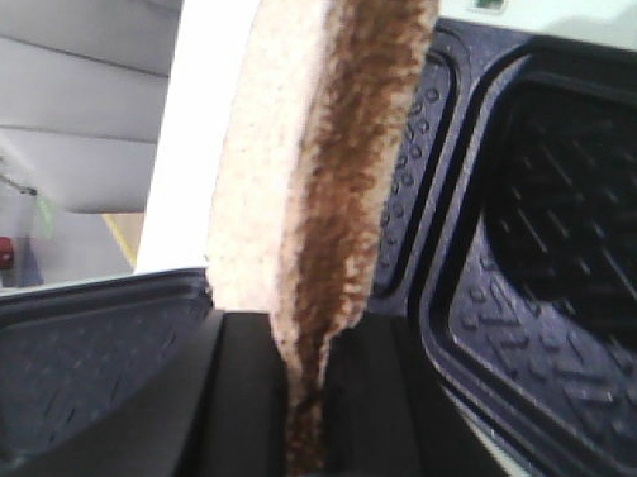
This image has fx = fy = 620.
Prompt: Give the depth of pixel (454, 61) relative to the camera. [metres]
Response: Somewhere near 0.251 metres.

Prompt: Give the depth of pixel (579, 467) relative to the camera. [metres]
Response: Somewhere near 0.206 metres.

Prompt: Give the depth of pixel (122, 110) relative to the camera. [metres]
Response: Somewhere near 1.103 metres.

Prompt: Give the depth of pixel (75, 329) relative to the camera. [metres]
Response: Somewhere near 0.296 metres.

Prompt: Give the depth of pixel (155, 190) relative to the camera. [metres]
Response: Somewhere near 0.686 metres.

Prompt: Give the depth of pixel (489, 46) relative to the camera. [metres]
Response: Somewhere near 0.236 metres.

